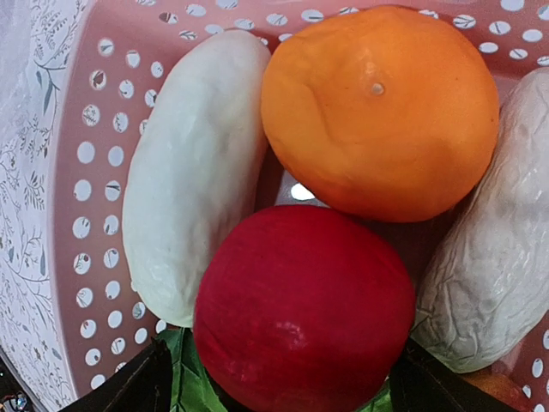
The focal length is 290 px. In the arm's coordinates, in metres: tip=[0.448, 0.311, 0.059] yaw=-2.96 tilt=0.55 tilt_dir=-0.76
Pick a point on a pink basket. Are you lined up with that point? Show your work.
Pink basket: pixel (132, 40)
Spot straight below the gripper: (279, 354)
Offset right in the image ≈ -0.066 m
Offset up in the image ≈ 0.128 m
Image right, in the arm's axes = (cos(yaw), sin(yaw)) = (cos(-2.96), sin(-2.96)) = (-0.984, -0.181)
Image up, in the arm's axes = (-sin(yaw), cos(yaw)) = (0.181, -0.984)
Move = offset right × image right + offset up × image up = -0.066 × (-0.984, -0.181) + 0.128 × (0.181, -0.984) = (0.088, -0.114) m
Goal = tip + move = (0.448, 0.311) + (0.088, -0.114) = (0.536, 0.197) m
Distance to move = √(0.088² + (-0.114)²) = 0.144 m
Lined up (within 0.02 m)? 0.144 ≥ 0.02, so no
